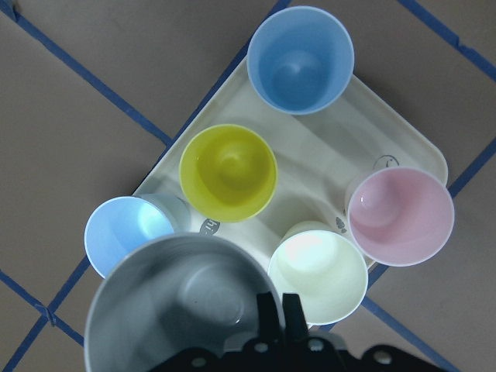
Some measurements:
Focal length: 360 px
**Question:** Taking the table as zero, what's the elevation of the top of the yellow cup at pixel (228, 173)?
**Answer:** 7.9 cm

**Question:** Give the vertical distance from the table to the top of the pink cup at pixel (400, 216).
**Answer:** 8.4 cm

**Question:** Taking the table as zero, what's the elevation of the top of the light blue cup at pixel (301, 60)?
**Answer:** 8.3 cm

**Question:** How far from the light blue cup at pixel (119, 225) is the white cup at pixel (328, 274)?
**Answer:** 20.0 cm

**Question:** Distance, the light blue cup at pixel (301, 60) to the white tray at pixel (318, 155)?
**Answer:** 8.8 cm

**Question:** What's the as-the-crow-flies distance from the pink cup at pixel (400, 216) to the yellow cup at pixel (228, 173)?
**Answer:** 16.4 cm

